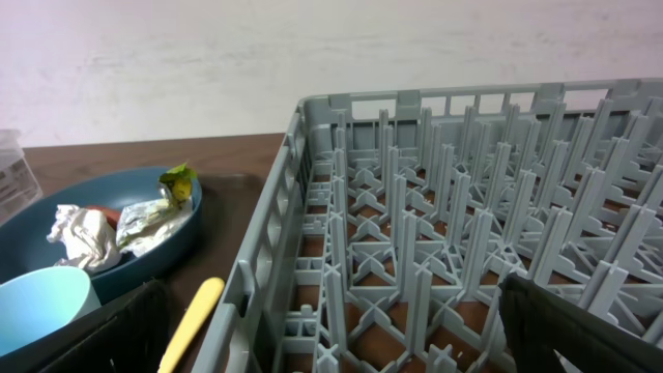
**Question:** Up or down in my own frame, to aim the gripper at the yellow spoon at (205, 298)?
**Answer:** down

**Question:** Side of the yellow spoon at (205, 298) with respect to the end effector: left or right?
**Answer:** left

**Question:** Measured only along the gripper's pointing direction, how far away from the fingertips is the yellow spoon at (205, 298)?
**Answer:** approx. 15.2 centimeters

